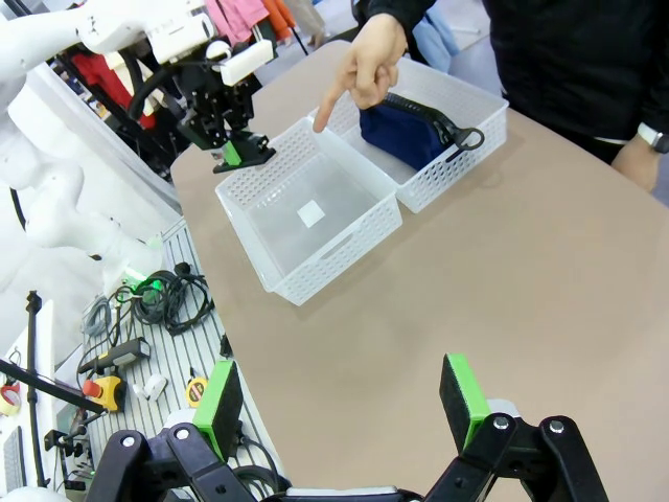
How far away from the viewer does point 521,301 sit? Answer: 40.4 centimeters
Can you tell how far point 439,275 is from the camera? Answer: 46.8 centimeters
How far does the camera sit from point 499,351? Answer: 38.7 centimeters
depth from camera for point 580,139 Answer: 56.3 centimeters
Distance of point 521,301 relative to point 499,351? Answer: 6.6 centimeters
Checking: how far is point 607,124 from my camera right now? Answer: 49.0 centimeters
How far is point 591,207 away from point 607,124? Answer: 21.1 centimeters
